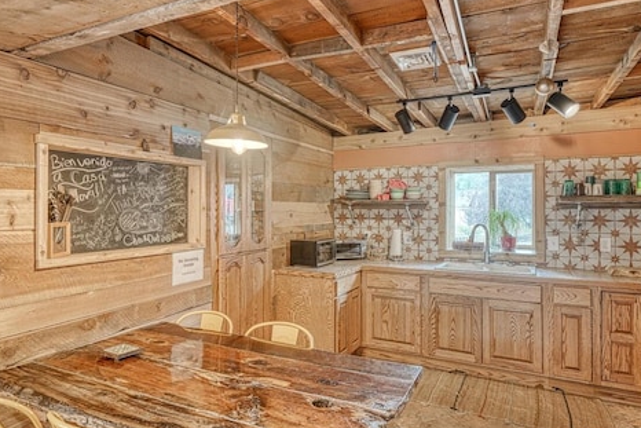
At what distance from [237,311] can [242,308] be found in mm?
67

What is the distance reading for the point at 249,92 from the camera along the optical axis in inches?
132

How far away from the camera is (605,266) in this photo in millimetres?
3531

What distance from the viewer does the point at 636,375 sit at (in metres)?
3.02

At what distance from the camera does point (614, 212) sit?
3.51 m

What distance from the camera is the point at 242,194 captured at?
3305 millimetres

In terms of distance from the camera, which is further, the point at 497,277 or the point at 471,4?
the point at 497,277

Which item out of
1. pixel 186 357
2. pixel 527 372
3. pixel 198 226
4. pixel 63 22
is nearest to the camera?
pixel 63 22

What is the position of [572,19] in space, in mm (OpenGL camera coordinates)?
(1334, 1025, -2097)

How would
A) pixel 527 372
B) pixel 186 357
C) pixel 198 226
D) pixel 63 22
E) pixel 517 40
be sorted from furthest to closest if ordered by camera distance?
1. pixel 527 372
2. pixel 198 226
3. pixel 517 40
4. pixel 186 357
5. pixel 63 22

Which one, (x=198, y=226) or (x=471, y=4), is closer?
(x=471, y=4)

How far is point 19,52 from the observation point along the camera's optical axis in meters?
1.87

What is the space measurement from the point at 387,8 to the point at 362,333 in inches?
117

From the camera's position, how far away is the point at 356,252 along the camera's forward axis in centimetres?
428

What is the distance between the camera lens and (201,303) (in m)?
2.90

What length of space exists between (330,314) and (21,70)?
2680mm

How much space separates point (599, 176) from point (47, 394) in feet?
13.7

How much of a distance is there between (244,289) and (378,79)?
1985 mm

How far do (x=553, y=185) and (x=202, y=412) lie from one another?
361cm

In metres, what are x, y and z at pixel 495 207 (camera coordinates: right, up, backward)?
(1.77, 0.07, -4.05)

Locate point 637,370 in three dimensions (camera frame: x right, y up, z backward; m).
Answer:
(2.37, -1.17, -3.02)

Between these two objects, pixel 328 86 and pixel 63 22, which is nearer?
pixel 63 22

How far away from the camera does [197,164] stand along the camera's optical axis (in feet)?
9.29
